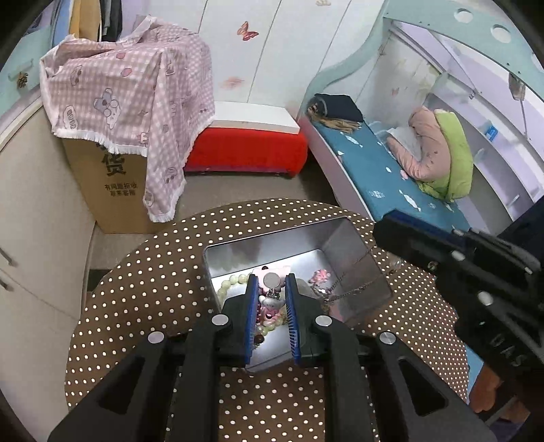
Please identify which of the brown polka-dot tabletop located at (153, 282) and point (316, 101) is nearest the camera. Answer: the brown polka-dot tabletop located at (153, 282)
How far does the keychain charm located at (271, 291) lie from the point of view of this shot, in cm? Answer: 12.1 cm
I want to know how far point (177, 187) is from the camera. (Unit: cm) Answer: 65.2 cm
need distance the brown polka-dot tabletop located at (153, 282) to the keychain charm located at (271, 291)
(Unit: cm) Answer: 13.2 cm
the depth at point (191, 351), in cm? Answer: 6.0 cm
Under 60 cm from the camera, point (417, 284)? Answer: yes
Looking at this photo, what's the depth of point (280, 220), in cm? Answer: 26.8 cm
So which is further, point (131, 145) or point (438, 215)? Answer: point (438, 215)
